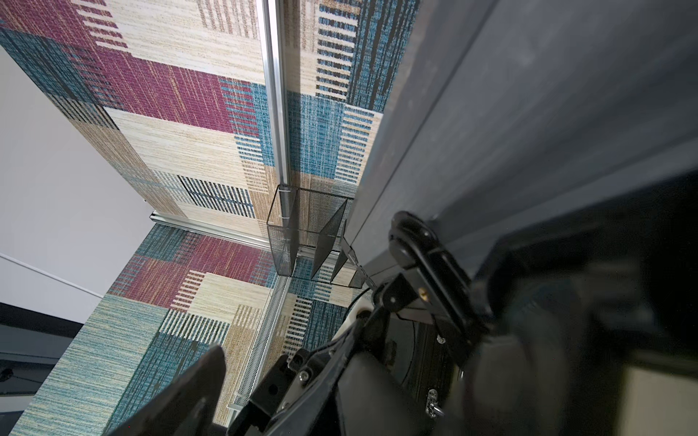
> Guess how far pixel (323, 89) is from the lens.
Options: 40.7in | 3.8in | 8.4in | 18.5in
18.5in
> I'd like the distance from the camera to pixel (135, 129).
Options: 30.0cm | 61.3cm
61.3cm
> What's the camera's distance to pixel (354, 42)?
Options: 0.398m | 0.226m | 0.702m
0.398m
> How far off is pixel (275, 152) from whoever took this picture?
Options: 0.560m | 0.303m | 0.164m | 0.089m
0.560m
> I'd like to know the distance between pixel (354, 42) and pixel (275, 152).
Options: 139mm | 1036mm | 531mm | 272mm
272mm
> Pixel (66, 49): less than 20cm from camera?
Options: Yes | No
No
